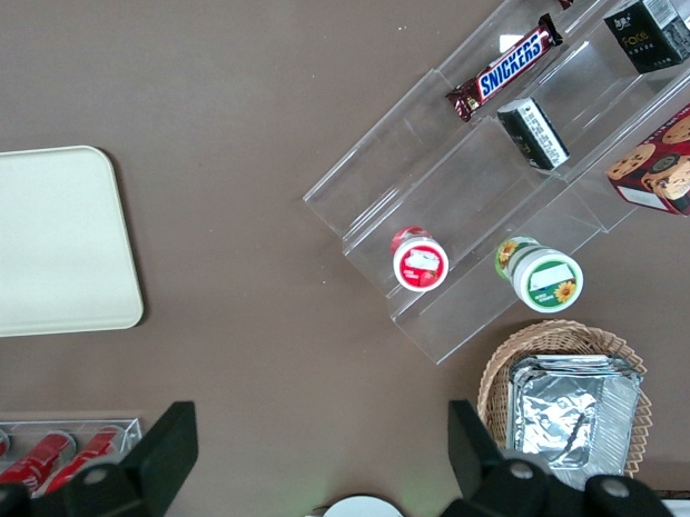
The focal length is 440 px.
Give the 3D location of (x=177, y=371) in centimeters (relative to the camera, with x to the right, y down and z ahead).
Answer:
(-24.6, 16.7, 65.8)

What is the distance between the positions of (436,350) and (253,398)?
0.286 meters

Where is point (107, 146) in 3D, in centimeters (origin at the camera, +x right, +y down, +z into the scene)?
(-30.2, -14.3, 57.0)

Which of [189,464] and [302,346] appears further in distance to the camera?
[302,346]

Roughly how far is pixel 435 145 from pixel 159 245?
0.390 metres

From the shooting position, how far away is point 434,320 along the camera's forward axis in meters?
0.586

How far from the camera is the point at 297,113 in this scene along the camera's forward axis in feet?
1.798

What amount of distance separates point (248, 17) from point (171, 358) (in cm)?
47.0

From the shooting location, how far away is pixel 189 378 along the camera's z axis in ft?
2.164

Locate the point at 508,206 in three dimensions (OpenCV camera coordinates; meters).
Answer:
(0.211, -0.068, 0.568)

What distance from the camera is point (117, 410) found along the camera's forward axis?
2.239ft

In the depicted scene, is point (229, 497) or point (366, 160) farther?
point (229, 497)

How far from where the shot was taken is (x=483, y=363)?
0.637 m

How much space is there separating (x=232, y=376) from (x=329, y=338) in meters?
0.158

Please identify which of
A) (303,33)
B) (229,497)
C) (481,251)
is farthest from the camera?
(229,497)

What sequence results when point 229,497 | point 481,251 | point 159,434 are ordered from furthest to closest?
point 229,497 > point 481,251 > point 159,434

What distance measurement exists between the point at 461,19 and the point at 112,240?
1.719 feet

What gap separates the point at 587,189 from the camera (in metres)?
0.539

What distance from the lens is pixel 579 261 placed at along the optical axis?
0.585m

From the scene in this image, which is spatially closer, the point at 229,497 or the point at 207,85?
the point at 207,85

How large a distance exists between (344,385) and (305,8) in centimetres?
50.0

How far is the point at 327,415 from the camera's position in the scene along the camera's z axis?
667 millimetres

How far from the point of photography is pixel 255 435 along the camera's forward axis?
2.240 feet
